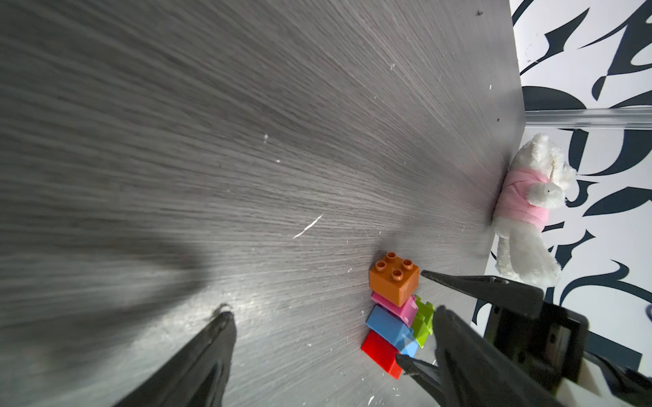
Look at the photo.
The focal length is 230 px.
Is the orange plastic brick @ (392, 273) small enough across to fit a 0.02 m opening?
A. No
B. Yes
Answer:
A.
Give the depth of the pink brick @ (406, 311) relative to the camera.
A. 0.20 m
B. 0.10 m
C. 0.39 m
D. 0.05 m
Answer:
A.
